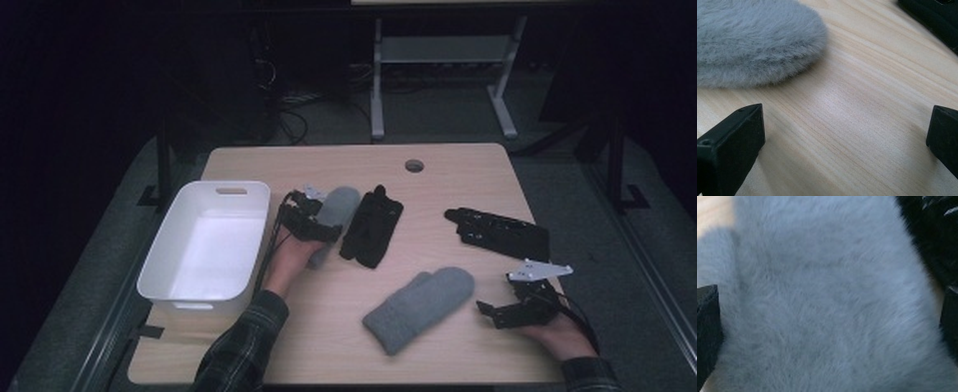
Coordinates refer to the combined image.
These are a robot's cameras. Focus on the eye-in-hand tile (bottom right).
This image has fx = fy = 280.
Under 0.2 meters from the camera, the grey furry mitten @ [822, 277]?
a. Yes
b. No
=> a. Yes
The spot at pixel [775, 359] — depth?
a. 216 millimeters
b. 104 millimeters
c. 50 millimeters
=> b. 104 millimeters
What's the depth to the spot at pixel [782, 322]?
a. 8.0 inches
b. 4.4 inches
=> b. 4.4 inches
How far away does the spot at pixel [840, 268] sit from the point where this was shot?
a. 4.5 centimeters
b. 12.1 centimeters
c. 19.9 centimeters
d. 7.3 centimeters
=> b. 12.1 centimeters
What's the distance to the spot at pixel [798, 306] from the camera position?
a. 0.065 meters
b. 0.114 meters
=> b. 0.114 meters
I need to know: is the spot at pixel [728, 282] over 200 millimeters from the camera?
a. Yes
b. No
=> b. No
